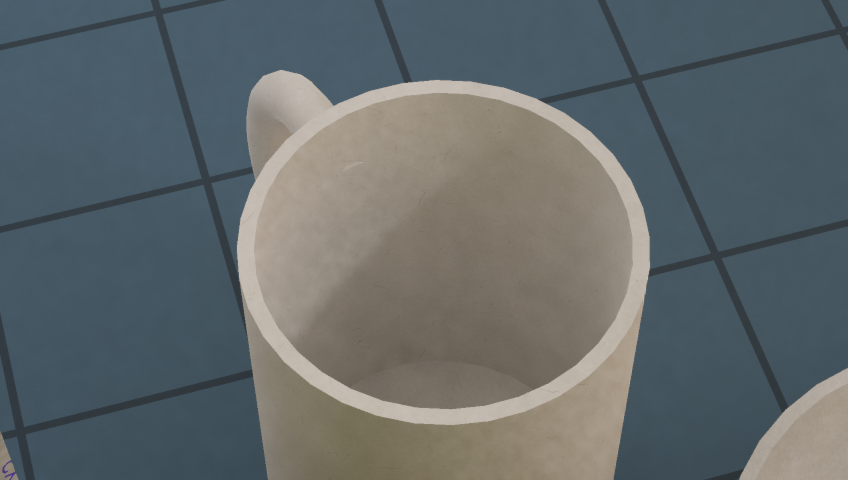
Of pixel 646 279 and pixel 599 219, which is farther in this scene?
pixel 599 219

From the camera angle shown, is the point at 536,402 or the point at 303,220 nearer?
the point at 536,402

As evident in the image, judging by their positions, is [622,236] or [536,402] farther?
[622,236]

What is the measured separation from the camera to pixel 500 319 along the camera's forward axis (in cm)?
43.7

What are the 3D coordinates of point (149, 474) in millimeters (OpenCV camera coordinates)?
(-61, 52, 445)

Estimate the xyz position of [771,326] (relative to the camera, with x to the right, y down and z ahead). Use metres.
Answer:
(0.081, 0.020, 0.467)

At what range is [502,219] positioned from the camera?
40.5 cm

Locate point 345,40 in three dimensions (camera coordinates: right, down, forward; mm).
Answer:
(-20, -51, 514)

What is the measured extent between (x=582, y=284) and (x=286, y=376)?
0.261 ft

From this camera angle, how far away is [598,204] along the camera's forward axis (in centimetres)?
37.5

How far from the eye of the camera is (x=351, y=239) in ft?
1.332

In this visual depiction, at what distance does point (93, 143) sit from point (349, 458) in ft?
0.555

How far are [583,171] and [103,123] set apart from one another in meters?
0.168

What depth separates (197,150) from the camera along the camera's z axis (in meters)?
0.495

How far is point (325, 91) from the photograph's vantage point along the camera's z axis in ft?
1.657

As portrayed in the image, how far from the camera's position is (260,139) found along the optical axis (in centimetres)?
41.9

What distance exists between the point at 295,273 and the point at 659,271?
0.113 metres

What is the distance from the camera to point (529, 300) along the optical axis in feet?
1.392

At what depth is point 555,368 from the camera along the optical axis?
17.21 inches

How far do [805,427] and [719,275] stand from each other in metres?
0.061

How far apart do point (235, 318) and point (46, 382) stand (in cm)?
4.6
